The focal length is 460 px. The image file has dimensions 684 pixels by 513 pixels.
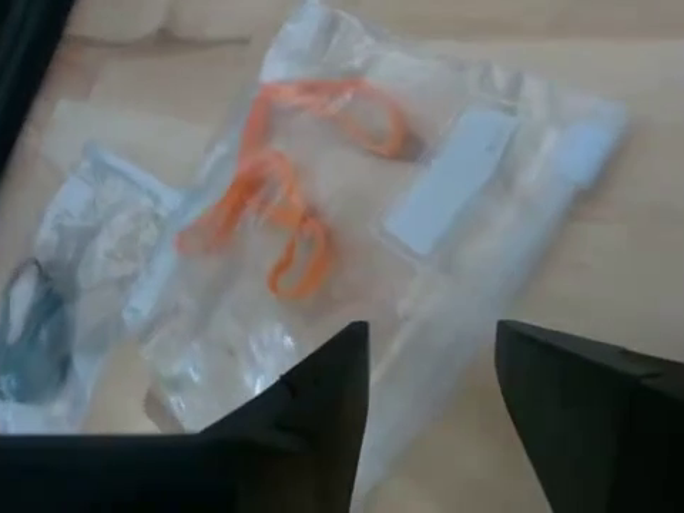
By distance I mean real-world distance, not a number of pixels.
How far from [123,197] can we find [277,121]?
0.411 feet

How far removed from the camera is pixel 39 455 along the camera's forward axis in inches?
1.44

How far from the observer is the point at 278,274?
0.179 metres

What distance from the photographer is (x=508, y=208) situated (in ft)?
0.414

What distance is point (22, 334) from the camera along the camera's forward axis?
0.315 meters

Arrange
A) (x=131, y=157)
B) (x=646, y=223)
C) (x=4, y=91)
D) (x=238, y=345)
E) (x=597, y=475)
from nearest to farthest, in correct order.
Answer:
1. (x=597, y=475)
2. (x=646, y=223)
3. (x=238, y=345)
4. (x=131, y=157)
5. (x=4, y=91)

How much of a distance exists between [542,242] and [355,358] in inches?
2.53

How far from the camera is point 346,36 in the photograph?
189 mm

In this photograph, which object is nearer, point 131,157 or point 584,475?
point 584,475

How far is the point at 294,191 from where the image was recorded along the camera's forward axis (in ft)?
0.608

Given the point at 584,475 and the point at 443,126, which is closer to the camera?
the point at 584,475

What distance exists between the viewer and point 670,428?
0.169 ft

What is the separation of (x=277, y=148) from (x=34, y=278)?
0.230m

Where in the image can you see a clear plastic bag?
[502,244]

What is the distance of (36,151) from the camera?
397mm

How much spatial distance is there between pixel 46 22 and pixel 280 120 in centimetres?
35.2

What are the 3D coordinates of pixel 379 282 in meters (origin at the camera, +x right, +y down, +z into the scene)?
(0.013, 0.008, 0.148)

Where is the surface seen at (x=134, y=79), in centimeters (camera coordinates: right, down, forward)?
(-13.2, -11.4, 31.2)
